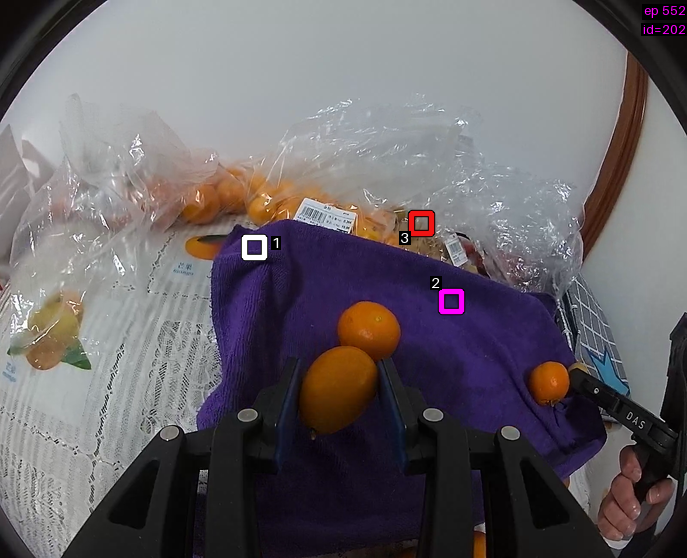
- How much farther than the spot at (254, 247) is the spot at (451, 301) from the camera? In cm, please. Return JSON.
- {"result_cm": 8.9}
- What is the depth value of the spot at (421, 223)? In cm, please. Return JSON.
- {"result_cm": 29.1}
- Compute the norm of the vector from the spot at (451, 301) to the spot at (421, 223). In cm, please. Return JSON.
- {"result_cm": 10.1}
